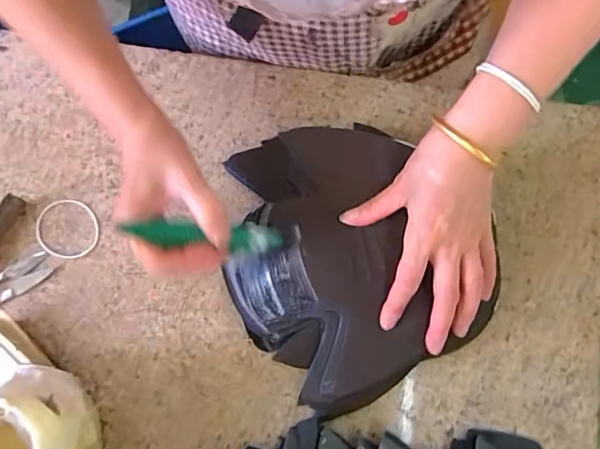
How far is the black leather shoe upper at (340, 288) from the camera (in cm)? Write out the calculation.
Edges: (327, 126), (327, 419)
Physical size ≈ 24.0 cm
Apparent size = 419 − 126 = 293 px
Focal length ≈ 490 px
Depth = focal length × physical size / apparent size = 490 × 24.0 / 293 = 40.1 cm
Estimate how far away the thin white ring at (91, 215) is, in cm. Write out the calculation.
Edges: (35, 229), (100, 229)
Physical size ≈ 5.9 cm
Apparent size = 100 − 35 = 65 px
Depth = focal length × physical size / apparent size = 490 × 5.9 / 65 = 44.5 cm
